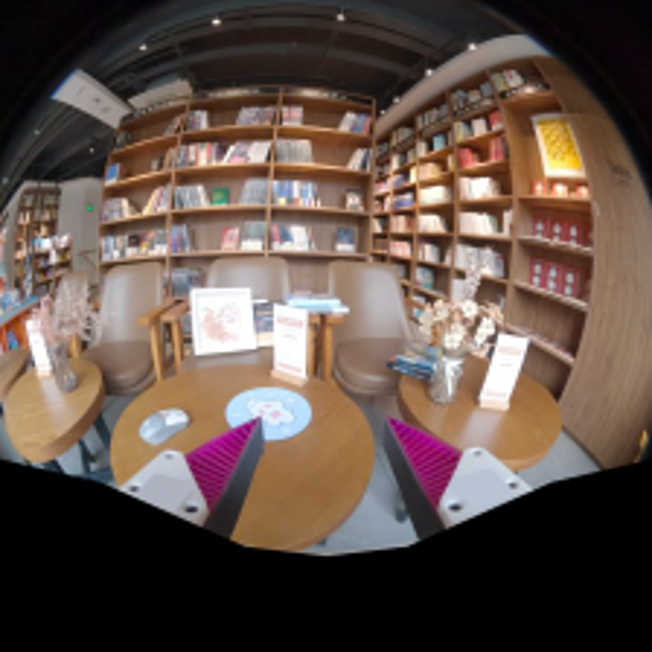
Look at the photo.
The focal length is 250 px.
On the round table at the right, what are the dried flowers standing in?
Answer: a glass vase
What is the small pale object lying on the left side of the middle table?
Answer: a computer mouse
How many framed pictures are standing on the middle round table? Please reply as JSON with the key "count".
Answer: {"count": 1}
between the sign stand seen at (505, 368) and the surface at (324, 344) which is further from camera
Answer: the surface at (324, 344)
